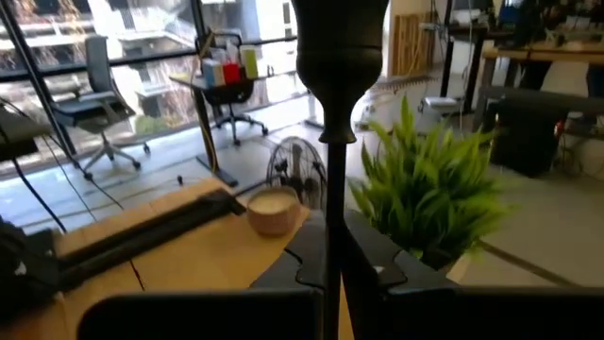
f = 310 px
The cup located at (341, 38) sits 8.2 cm from the camera.
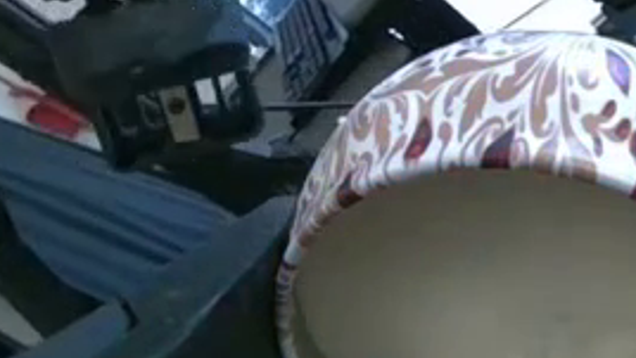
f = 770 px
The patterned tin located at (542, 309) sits 9.6 cm from the camera.
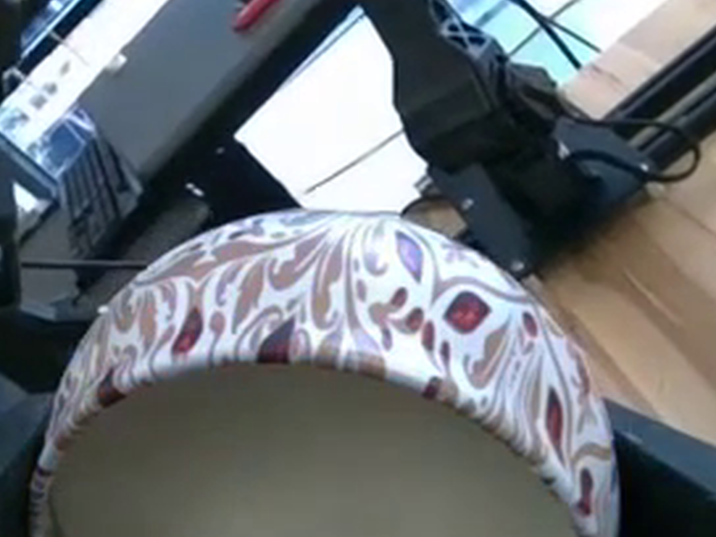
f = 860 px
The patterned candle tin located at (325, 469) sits 9.7 cm from the camera.
